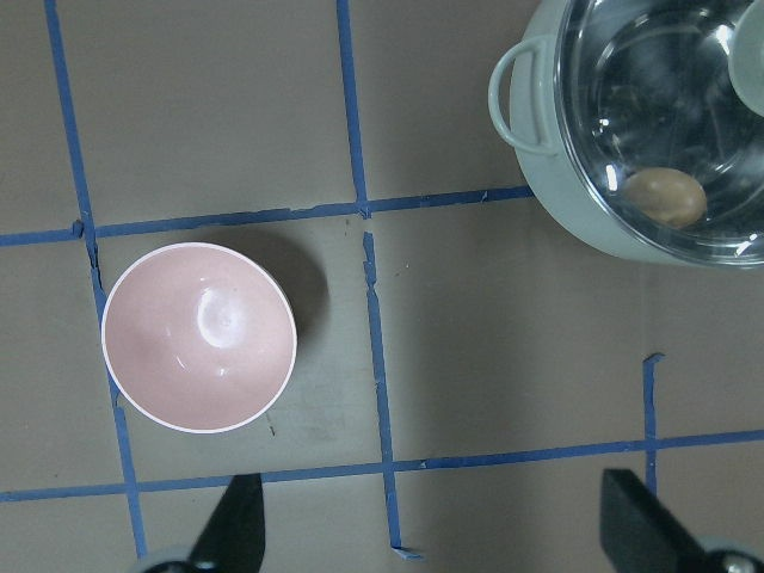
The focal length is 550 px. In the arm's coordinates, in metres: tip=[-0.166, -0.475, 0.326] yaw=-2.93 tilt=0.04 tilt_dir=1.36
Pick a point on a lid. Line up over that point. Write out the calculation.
Lid: at (664, 142)
Where the gripper would land: (405, 302)
Gap right in the image ~ 0.195 m
Gap up in the image ~ 0.129 m
Image right, in the arm's axes = (cos(yaw), sin(yaw)) = (cos(-2.93), sin(-2.93)) = (-0.978, -0.210)
Image up, in the arm's axes = (-sin(yaw), cos(yaw)) = (0.210, -0.978)
Move = gap right * image right + gap up * image up = 0.195 * (-0.978, -0.210) + 0.129 * (0.210, -0.978) = (-0.164, -0.167) m
New position = tip + move = (-0.166, -0.475) + (-0.164, -0.167) = (-0.330, -0.642) m
Length of the move = sqrt((-0.164)**2 + (-0.167)**2) = 0.234 m
Lined up before the move (within 0.02 m)? 0.234 >= 0.02, so no
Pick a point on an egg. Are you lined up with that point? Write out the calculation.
Egg: at (670, 196)
Where the gripper would land: (405, 302)
Gap right in the image ~ 0.183 m
Gap up in the image ~ 0.087 m
Image right, in the arm's axes = (cos(yaw), sin(yaw)) = (cos(-2.93), sin(-2.93)) = (-0.978, -0.210)
Image up, in the arm's axes = (-sin(yaw), cos(yaw)) = (0.210, -0.978)
Move = gap right * image right + gap up * image up = 0.183 * (-0.978, -0.210) + 0.087 * (0.210, -0.978) = (-0.161, -0.124) m
New position = tip + move = (-0.166, -0.475) + (-0.161, -0.124) = (-0.327, -0.599) m
Length of the move = sqrt((-0.161)**2 + (-0.124)**2) = 0.203 m
Lined up (within 0.02 m)? 0.203 >= 0.02, so no
